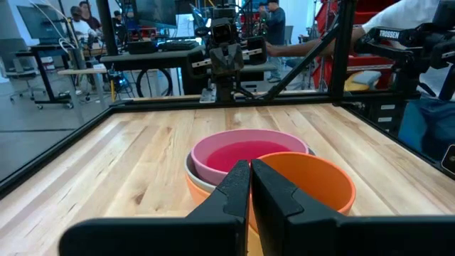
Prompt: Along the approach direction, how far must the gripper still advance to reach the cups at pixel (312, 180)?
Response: That'd be 7 cm.

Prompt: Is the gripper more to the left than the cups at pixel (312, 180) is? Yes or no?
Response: yes

